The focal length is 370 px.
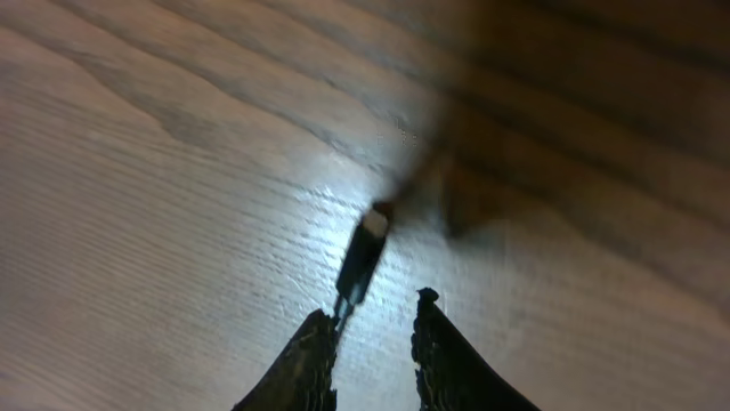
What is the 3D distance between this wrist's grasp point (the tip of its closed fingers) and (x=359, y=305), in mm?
33

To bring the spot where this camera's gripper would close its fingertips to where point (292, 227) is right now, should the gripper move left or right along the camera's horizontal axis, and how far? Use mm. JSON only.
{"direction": "left", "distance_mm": 22}

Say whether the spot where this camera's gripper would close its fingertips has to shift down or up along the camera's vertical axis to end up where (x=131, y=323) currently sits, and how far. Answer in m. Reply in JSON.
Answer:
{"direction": "down", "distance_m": 0.018}

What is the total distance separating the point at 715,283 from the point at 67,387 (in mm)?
283

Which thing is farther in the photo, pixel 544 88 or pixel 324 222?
pixel 324 222

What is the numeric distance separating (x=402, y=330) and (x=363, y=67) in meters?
0.086

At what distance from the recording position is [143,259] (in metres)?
0.145

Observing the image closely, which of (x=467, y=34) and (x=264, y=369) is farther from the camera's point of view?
(x=264, y=369)

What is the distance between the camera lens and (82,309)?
0.553 ft

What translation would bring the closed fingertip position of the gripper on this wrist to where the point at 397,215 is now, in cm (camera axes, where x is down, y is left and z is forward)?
(-3.1, -1.1, 1.6)

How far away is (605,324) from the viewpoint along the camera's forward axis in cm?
10.8

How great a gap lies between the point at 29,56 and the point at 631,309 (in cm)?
20.3

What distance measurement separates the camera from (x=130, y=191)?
0.133 m

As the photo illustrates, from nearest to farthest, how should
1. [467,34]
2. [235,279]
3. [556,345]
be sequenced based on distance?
[467,34] < [556,345] < [235,279]

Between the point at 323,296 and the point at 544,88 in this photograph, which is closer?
the point at 544,88

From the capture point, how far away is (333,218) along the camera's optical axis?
4.59 inches

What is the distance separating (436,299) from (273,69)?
8.5cm

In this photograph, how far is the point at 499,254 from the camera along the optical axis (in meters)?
0.107

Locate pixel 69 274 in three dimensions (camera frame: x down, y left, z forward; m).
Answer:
(0.031, 0.129, 0.161)

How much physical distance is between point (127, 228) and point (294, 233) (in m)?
0.071

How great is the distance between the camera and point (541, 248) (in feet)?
0.340

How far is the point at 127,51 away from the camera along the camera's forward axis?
0.112 metres

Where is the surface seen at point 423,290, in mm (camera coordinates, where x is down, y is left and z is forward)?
(28, -20, 119)

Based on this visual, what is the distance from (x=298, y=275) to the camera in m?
0.129

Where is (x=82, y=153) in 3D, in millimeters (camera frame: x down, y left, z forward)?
(-18, 100, 132)

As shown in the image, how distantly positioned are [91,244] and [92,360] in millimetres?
73

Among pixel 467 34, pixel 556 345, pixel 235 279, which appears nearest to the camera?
pixel 467 34
